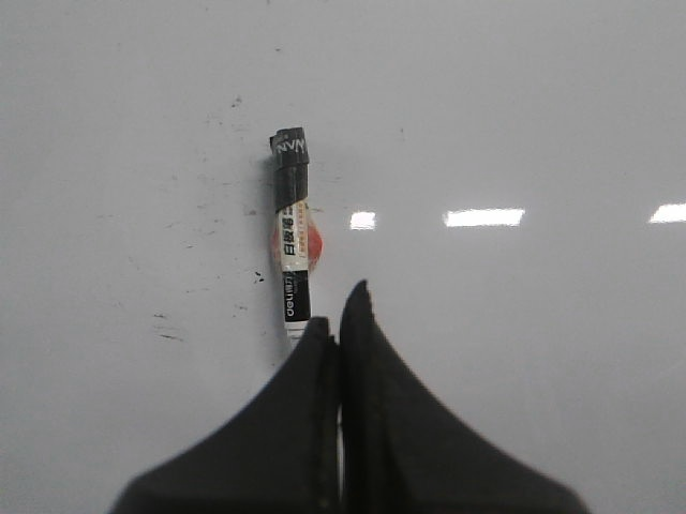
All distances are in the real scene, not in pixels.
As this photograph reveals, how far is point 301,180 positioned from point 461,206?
0.330 feet

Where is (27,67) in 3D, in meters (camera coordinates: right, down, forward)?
(-0.188, -0.100, 0.317)

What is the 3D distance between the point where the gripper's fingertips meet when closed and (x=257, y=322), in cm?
20.4

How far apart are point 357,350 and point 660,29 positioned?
34.6cm

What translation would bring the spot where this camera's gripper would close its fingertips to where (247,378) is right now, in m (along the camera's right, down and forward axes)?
(-0.056, 0.051, 0.194)

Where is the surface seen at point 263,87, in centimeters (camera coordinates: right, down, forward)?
(-4.9, -9.1, 32.3)

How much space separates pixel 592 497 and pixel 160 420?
0.841 feet

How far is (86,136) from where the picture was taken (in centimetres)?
31.6

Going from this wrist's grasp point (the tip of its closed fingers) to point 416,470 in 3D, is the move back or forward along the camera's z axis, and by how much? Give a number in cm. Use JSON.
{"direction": "back", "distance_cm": 5.9}

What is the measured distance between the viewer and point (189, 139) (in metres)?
0.319

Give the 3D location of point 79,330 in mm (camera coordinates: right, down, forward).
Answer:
(-153, 55, 309)

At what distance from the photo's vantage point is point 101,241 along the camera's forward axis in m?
0.313

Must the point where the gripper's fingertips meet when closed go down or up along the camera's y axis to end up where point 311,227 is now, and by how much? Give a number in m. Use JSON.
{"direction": "up", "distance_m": 0.038}

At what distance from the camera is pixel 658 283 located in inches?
12.81

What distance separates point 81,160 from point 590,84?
31.3 cm

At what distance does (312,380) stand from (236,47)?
284 millimetres

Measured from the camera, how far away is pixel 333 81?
1.068ft

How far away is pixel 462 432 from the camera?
0.227 feet

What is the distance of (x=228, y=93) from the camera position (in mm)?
322

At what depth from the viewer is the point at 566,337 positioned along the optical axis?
32.0 centimetres

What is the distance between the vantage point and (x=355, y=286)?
31.4 centimetres

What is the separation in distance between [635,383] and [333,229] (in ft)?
0.666
